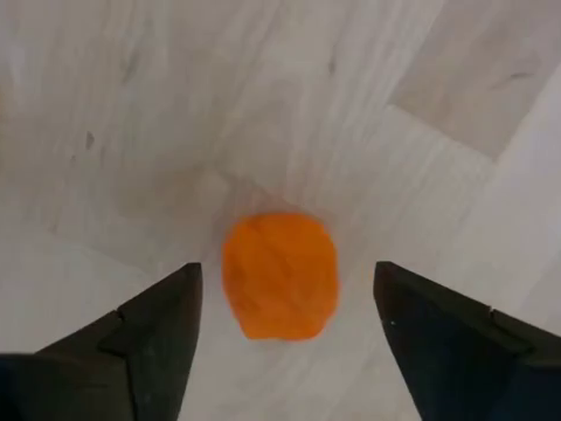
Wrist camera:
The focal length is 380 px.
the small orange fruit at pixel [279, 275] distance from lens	113mm
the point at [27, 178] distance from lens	115mm
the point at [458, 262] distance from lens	154mm
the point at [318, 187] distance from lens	135mm
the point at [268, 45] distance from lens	120mm
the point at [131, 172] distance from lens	121mm
